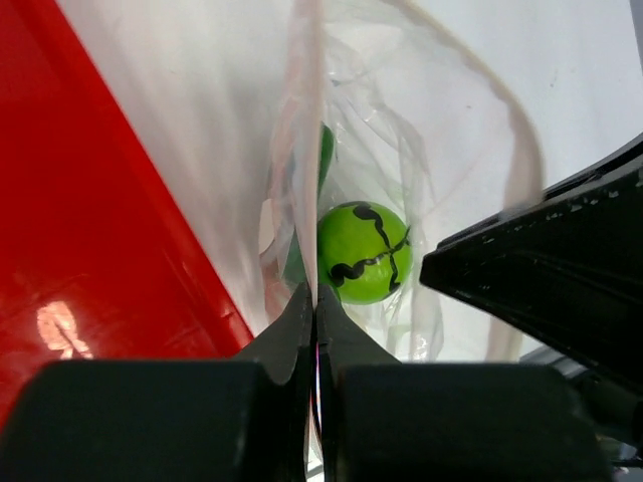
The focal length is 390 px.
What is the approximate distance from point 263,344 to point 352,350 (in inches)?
0.78

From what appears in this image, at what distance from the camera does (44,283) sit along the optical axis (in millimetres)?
275

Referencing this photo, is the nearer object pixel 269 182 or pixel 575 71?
pixel 269 182

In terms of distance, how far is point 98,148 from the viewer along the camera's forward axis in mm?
289

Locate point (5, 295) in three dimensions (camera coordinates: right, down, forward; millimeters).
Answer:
(-219, 35, 267)

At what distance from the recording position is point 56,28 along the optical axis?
22.0 cm

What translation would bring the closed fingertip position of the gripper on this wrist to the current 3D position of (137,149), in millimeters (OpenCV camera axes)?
(-110, -77, 84)

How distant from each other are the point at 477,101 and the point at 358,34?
5.92 inches

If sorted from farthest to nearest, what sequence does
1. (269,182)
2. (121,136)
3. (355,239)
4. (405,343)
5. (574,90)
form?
1. (574,90)
2. (405,343)
3. (269,182)
4. (355,239)
5. (121,136)

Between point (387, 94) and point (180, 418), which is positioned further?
point (387, 94)

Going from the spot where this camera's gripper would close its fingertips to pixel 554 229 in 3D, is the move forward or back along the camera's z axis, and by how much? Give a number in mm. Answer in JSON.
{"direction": "back", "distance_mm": 33}

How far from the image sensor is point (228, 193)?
326 mm

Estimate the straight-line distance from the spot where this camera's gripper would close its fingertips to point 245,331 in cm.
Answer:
12.6

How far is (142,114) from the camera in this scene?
0.999ft

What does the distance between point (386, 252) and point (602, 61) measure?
0.450m

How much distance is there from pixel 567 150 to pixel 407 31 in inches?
9.72

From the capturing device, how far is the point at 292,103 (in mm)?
342

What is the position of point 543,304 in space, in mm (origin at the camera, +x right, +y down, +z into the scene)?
(70, 19, 124)

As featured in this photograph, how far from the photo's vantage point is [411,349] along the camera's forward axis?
38.4 cm

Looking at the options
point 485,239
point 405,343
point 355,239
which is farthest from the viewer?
point 405,343

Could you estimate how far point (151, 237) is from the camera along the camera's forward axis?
30.1 cm

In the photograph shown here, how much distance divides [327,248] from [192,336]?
129 millimetres

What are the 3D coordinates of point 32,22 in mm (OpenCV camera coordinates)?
(-205, -157, 274)

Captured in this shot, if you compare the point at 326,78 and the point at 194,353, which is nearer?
the point at 194,353

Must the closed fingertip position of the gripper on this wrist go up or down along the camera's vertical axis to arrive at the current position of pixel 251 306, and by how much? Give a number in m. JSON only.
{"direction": "down", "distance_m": 0.033}

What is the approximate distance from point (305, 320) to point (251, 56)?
0.301 meters

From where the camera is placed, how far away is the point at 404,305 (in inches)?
15.05
